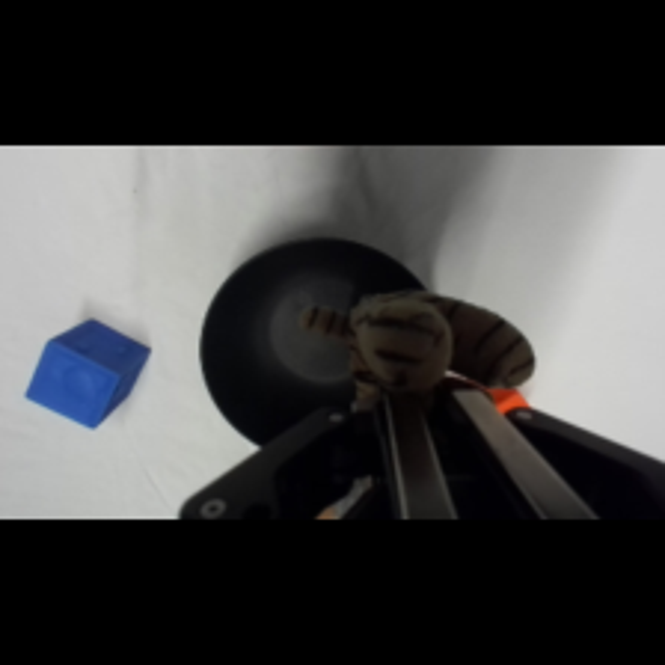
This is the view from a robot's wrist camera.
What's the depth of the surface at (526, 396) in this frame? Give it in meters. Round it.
0.34 m
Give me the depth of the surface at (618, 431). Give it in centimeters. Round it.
35 cm
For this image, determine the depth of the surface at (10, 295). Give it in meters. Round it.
0.29 m
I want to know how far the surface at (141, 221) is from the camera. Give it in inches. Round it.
11 in
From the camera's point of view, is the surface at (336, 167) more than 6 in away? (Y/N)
Y
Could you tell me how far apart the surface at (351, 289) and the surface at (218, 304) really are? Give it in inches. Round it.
4 in
